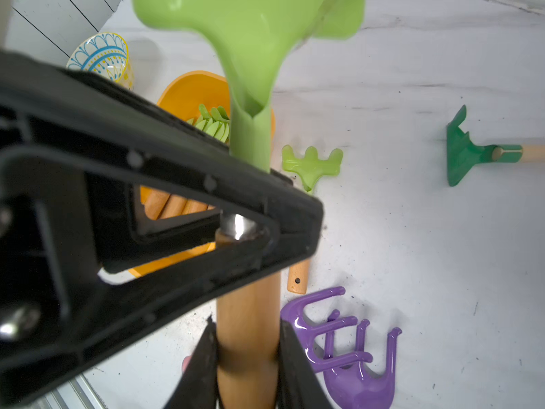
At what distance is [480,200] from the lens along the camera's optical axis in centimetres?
28.2

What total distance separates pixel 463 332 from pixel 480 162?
0.575ft

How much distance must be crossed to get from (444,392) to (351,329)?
0.096 m

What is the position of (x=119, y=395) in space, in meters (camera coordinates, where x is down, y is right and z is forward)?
(0.234, -0.201, 0.280)

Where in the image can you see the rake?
(250, 142)

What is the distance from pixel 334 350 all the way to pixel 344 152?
0.731 ft

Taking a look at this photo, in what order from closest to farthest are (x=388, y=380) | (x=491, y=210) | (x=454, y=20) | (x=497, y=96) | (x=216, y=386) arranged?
1. (x=216, y=386)
2. (x=388, y=380)
3. (x=491, y=210)
4. (x=497, y=96)
5. (x=454, y=20)

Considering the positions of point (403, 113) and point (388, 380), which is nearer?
point (388, 380)

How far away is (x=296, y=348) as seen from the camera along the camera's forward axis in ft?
0.254

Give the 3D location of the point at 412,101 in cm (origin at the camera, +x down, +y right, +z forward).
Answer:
(-12.3, 17.8, 31.5)

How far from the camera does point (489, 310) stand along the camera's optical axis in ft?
0.852

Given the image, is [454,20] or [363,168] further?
[454,20]

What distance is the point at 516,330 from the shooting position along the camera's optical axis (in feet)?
0.833

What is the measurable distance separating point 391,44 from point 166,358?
496 mm

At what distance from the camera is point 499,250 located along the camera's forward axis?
27.0 centimetres

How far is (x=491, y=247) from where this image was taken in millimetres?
271

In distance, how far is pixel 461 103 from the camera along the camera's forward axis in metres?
0.307

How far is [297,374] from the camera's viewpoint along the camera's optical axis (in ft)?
0.220
